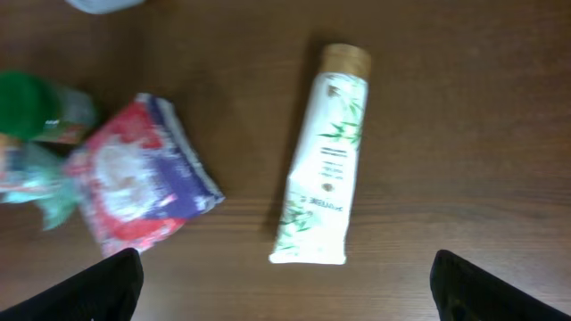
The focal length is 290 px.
(1) how much to nudge the hand left or right for the green-lidded jar
I need it in centimetres. Tell me briefly.
Solution: Approximately 23.8 cm to the left.
(2) Along the direction of approach, how far does the green-lidded jar lie ahead of the tips? I need it in centimetres. Tell me briefly.
Solution: 20.8 cm more.
